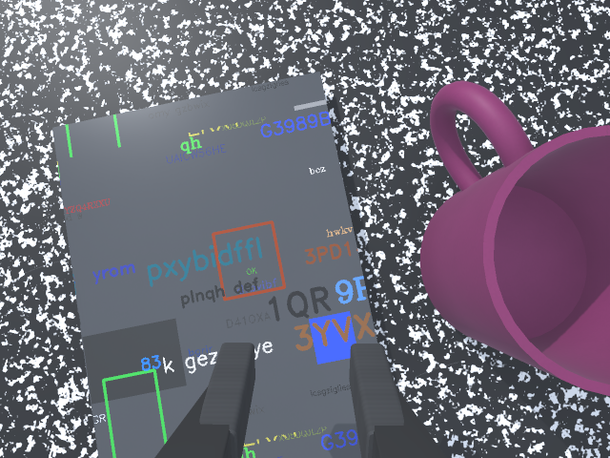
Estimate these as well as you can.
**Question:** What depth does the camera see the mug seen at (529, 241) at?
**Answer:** 0.187 m

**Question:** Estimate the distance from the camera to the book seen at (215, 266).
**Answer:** 0.184 m

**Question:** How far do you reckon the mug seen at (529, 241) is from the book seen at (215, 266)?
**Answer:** 0.142 m

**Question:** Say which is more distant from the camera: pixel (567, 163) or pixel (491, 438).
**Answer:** Pixel (491, 438)

